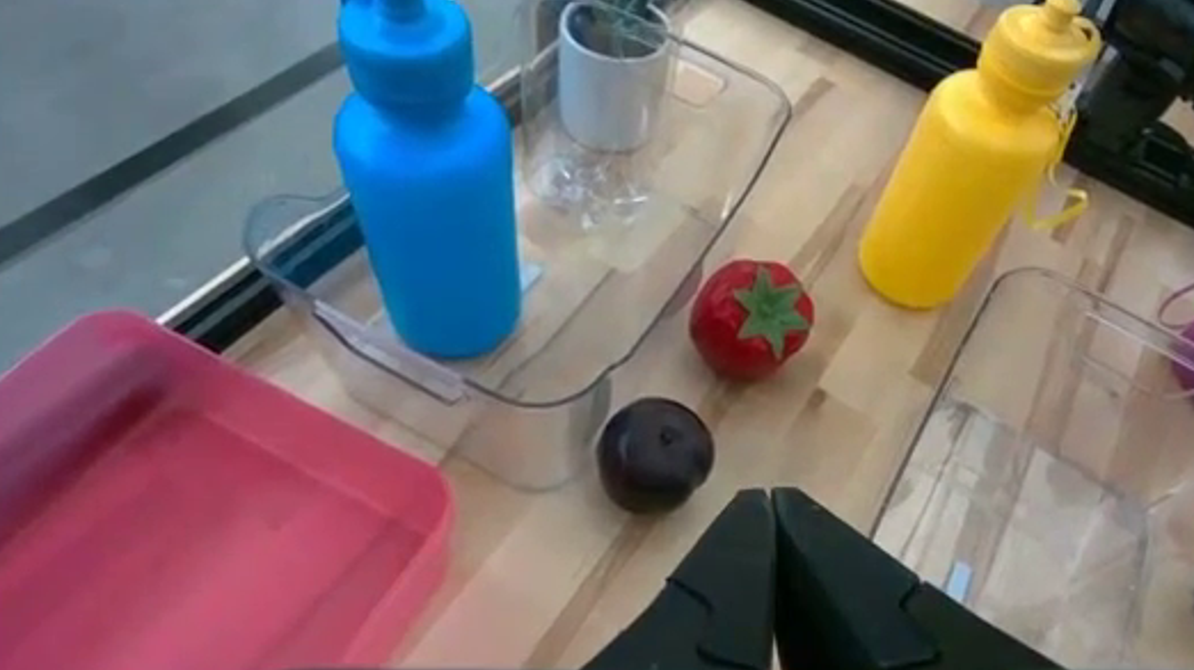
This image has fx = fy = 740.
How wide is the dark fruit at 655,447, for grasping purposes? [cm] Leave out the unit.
5.4

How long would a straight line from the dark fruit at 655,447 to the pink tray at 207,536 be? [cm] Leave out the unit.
21.1

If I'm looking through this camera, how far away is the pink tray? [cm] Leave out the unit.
33.8

